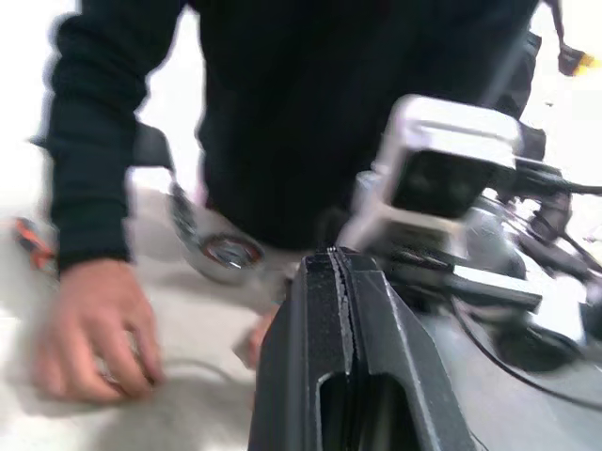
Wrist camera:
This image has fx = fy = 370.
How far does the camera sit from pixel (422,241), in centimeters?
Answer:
17.1 centimeters or so.
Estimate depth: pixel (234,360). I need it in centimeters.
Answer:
Roughly 35.6 centimeters from the viewpoint.
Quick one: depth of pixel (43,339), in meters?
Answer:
I'd say 0.267 meters.
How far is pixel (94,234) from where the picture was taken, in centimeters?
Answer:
Approximately 31.5 centimeters.
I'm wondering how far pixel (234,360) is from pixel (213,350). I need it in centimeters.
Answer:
That's roughly 2.3 centimeters.
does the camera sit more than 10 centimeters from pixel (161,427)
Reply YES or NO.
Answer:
YES
